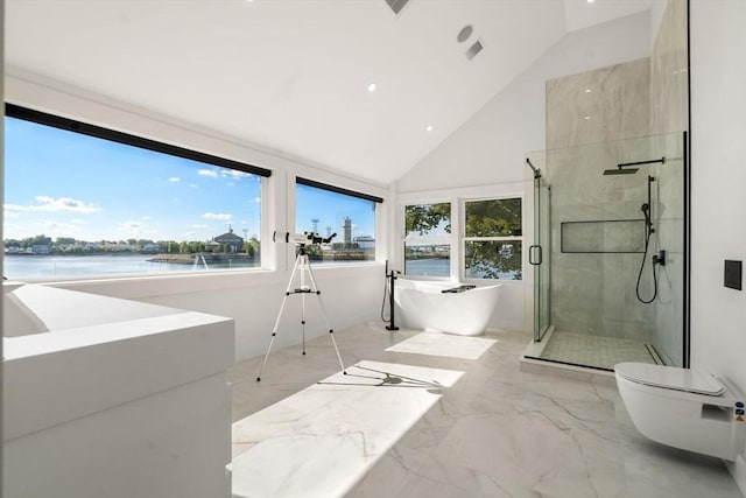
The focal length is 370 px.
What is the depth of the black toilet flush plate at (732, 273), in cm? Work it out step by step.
Endpoints: (733, 259), (732, 289)
Actual size ≈ 13.9 cm
Size in the image = √((733 - 732)² + (289 - 259)²) = 30 px
Depth = focal length · actual size / size in the image = 370 · 13.9 / 30 = 171.4 cm
